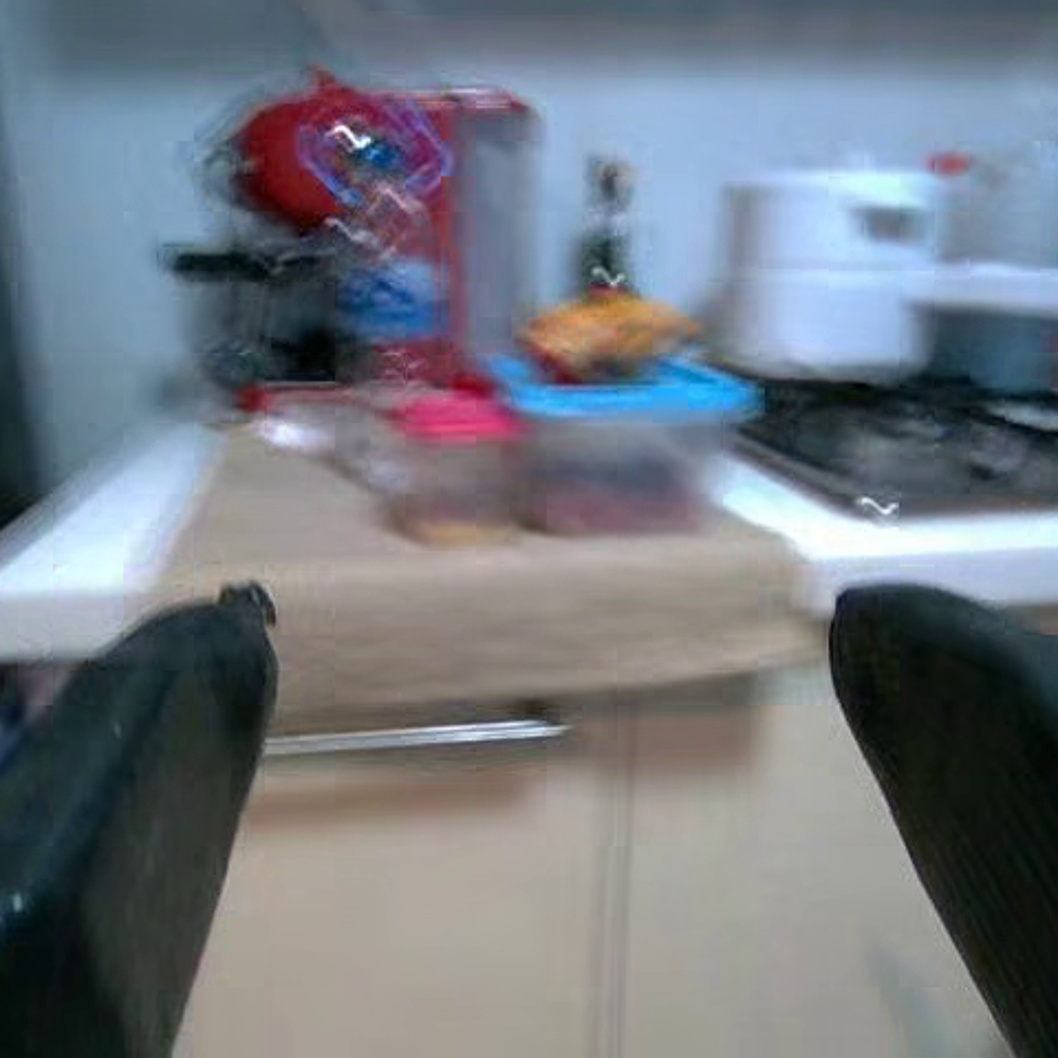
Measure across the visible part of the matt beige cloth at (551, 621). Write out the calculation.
Actual size: about 32.2 cm
Opposite edges: (176, 557), (784, 662)
Size in pixels = sqrt((784 - 176)^2 + (662 - 557)^2) = 617 px
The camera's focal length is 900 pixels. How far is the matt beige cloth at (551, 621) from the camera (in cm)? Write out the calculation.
Distance from the camera = focal length * actual size / size in pixels = 900 * 32.2 / 617 = 47.0 cm
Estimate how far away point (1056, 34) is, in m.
0.885
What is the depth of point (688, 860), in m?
0.539
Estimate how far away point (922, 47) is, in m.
0.874
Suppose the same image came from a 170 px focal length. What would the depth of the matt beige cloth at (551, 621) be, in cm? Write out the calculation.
Distance from the camera = focal length * actual size / size in pixels = 170 * 32.2 / 617 = 8.9 cm
